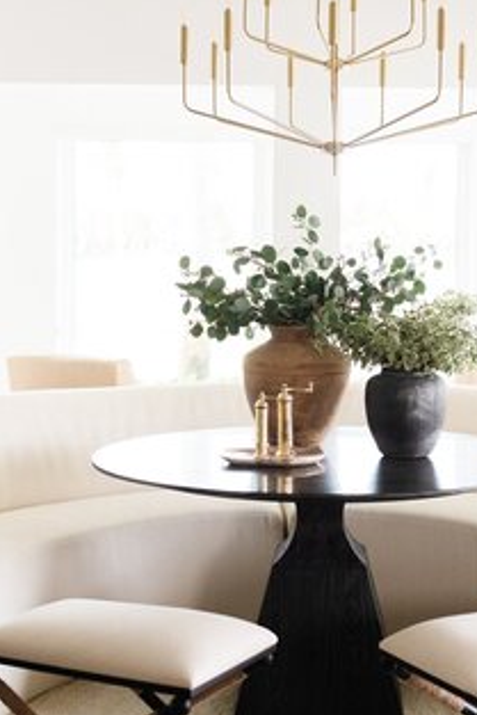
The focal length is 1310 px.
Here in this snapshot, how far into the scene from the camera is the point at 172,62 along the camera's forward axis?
5327 mm

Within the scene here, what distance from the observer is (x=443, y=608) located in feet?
12.3

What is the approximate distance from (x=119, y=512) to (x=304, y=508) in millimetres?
786

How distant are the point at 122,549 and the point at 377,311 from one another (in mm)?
1035

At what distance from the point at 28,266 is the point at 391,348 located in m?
4.07

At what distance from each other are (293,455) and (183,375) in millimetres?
3742

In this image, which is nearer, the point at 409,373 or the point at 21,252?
the point at 409,373

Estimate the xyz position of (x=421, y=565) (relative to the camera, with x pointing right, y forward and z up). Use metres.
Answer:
(0.52, 3.75, -0.59)

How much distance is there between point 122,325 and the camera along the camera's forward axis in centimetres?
695

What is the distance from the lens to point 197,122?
6.68 m

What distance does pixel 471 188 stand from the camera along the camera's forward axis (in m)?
6.77

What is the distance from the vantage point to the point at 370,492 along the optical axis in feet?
9.08

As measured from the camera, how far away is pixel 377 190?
262 inches

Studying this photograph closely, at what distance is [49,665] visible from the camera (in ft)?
8.43

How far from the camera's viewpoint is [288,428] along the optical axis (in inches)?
125

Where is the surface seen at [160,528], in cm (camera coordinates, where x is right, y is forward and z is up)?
(-22, 377, -49)

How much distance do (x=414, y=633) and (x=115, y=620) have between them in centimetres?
59

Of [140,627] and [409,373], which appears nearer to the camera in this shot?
[140,627]

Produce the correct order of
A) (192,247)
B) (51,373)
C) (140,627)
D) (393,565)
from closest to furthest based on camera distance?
(140,627), (393,565), (51,373), (192,247)

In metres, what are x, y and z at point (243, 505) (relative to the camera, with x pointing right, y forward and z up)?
(0.01, 3.87, -0.43)

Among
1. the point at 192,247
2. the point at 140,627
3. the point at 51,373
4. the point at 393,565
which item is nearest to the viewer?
the point at 140,627

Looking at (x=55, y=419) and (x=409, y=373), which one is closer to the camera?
(x=409, y=373)

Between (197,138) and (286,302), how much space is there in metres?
3.60
